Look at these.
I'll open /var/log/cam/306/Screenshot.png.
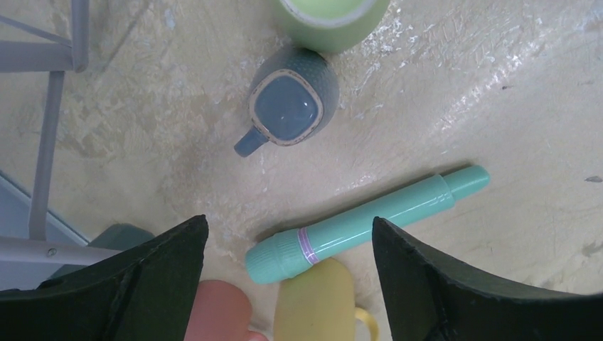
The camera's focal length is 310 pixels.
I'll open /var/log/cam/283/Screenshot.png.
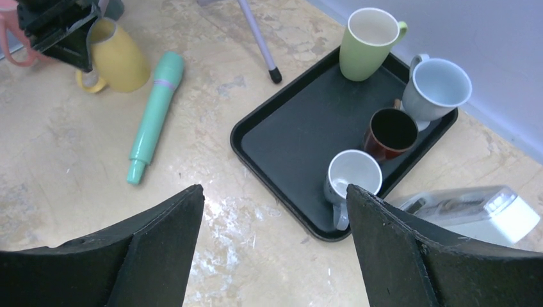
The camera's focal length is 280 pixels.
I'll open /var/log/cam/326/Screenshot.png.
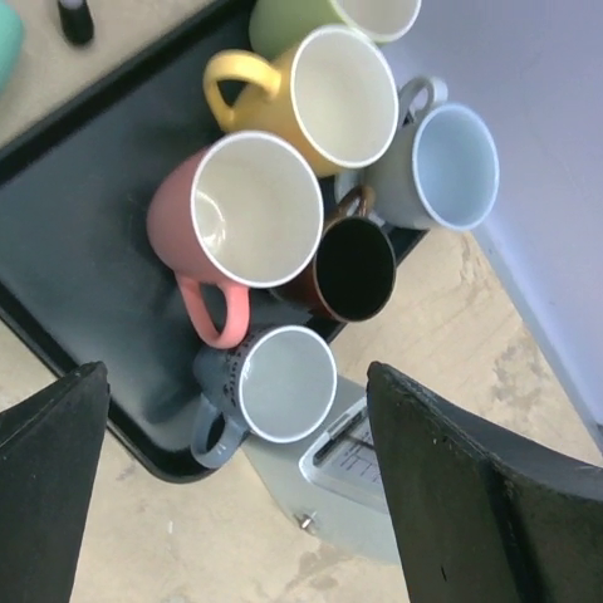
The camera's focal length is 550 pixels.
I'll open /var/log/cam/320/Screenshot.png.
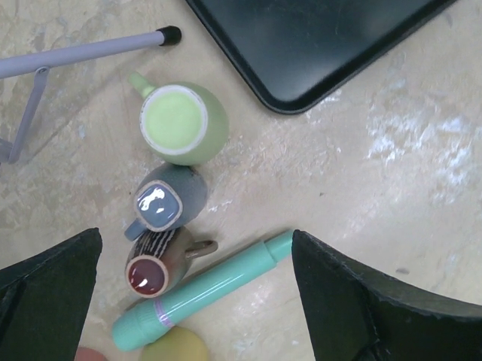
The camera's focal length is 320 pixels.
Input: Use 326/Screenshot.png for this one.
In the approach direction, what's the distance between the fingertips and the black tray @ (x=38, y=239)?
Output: Counting only the direction the gripper points, the black tray @ (x=38, y=239) is ahead of the jaw tips by 17.8 cm.
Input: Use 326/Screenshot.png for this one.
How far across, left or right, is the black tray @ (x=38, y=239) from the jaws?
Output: Taken left-right from the claw, the black tray @ (x=38, y=239) is located 12.2 cm left.
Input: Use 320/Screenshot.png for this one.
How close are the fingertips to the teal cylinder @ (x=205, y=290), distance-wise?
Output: The teal cylinder @ (x=205, y=290) is located 22.0 cm from the end effector's fingertips.
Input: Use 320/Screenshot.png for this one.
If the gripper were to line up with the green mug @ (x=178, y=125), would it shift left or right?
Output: The side of the gripper that the green mug @ (x=178, y=125) is on is the left.
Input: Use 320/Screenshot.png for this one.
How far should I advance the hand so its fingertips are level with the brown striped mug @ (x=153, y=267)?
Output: Along the tool axis, the brown striped mug @ (x=153, y=267) sits beyond the tool tip by 5.8 cm.
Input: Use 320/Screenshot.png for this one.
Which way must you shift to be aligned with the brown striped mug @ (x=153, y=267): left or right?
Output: Relative to the end effector, the brown striped mug @ (x=153, y=267) falls on the left.
